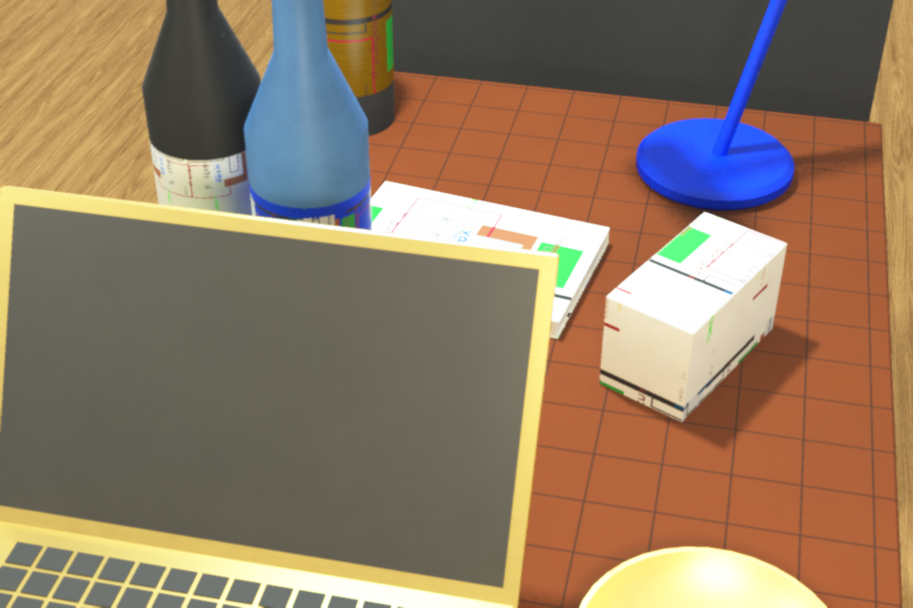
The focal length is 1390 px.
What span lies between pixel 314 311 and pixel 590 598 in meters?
0.219

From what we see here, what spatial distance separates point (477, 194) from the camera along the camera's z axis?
113.9cm

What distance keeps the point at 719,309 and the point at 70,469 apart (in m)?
0.412

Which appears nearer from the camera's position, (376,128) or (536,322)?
(536,322)

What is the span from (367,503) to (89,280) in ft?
0.668

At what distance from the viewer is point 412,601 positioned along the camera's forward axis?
77.5 centimetres

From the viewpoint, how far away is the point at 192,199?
0.908 m

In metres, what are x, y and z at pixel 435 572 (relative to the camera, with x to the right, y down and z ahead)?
(-0.012, 0.150, 0.778)

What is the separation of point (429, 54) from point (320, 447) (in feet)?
2.703

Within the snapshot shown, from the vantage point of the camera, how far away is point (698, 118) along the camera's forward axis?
124.2 cm

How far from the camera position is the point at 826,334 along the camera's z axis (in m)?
0.990

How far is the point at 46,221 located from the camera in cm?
79.5

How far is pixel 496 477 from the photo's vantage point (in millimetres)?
764

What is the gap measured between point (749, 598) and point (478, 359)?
203 millimetres

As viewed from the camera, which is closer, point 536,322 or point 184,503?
point 536,322

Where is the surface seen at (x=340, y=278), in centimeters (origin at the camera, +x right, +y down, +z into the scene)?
(-6.4, -1.4, 76.7)

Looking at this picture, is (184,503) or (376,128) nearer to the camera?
(184,503)

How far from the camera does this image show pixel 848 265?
1.059 meters

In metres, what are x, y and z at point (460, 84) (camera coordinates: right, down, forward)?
(0.004, -0.205, 1.293)

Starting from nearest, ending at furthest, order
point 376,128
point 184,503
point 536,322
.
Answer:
point 536,322 < point 184,503 < point 376,128

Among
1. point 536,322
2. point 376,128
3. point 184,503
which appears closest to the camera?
point 536,322

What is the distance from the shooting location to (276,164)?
830mm

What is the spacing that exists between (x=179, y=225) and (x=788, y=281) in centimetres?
48.3
